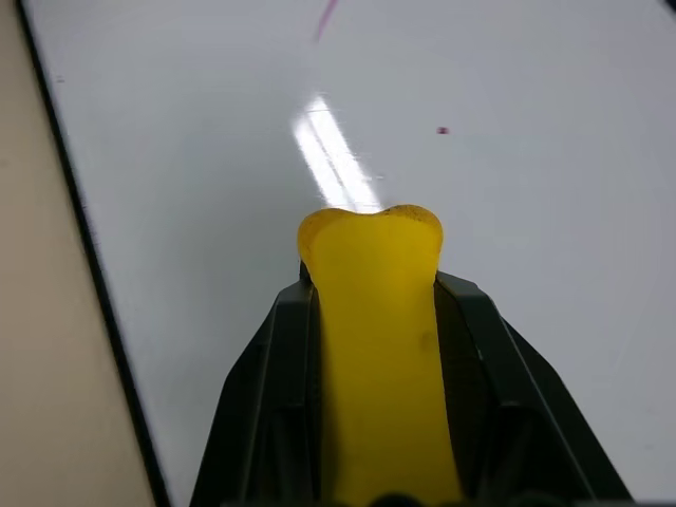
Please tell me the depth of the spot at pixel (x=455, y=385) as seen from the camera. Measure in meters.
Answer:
0.076 metres
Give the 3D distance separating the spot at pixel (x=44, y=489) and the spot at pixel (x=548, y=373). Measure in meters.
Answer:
0.124 metres
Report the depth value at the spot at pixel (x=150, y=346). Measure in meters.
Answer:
0.120 metres
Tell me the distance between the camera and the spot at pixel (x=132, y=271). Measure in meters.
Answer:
0.126 metres
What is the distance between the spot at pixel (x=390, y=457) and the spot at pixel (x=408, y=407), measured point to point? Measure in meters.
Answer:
0.010 metres
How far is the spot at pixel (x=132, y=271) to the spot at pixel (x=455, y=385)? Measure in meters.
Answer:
0.099 metres
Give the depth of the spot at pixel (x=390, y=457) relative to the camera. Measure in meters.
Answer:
0.074 metres
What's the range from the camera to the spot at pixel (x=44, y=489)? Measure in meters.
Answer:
0.107 metres
